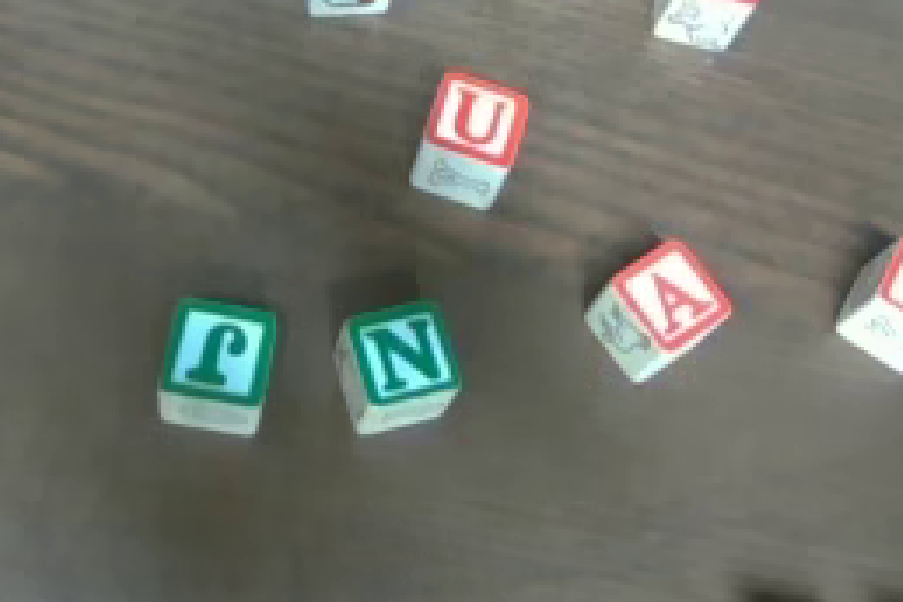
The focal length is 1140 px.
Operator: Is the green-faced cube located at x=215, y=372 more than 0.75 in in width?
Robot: Yep.
